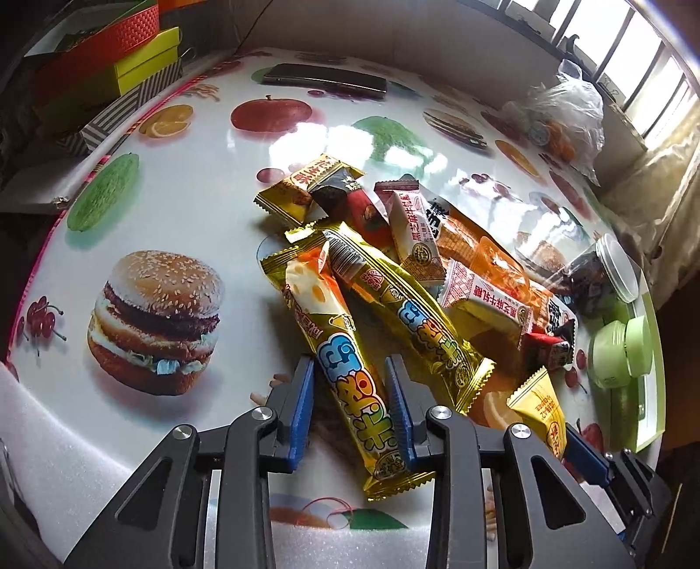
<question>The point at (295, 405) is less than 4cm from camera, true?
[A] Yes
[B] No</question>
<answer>B</answer>
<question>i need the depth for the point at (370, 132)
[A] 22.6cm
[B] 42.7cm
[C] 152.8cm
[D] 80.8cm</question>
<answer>A</answer>
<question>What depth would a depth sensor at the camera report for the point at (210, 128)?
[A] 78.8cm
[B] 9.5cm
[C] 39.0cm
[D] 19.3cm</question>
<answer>D</answer>
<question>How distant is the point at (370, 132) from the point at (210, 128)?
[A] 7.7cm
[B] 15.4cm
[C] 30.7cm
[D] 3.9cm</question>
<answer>B</answer>
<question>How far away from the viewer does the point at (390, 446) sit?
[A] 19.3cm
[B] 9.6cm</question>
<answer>B</answer>
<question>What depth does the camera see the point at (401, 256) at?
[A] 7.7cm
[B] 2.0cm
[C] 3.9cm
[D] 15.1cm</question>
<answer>D</answer>
